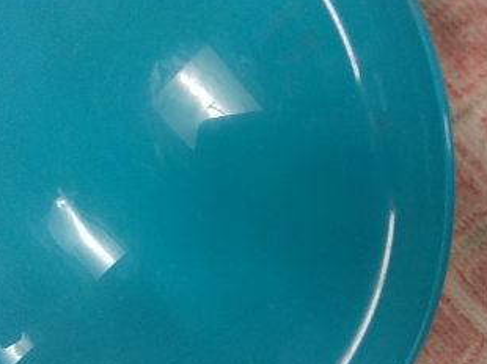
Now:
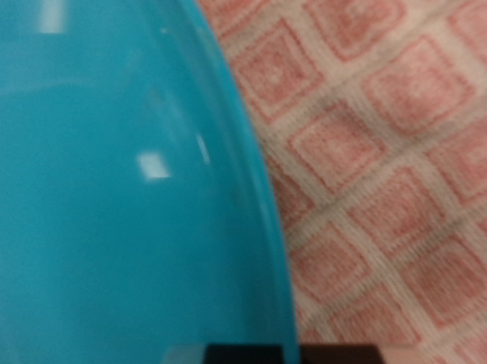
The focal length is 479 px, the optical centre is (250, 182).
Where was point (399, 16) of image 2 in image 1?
out of view
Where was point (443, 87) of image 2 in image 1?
out of view
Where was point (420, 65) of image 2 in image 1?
out of view
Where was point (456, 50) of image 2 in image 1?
out of view
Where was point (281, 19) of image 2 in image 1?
out of view
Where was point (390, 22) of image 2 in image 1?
out of view
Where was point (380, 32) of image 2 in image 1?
out of view
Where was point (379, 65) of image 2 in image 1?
out of view
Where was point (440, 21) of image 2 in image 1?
out of view
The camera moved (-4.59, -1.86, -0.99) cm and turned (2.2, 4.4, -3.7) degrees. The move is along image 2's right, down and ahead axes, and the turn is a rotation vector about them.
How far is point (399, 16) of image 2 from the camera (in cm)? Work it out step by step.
In image 1: out of view, so can't triangulate
Depth by eye ≈ 10.5 cm
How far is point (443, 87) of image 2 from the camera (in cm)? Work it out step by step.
In image 1: out of view, so can't triangulate
Depth by eye ≈ 10.5 cm
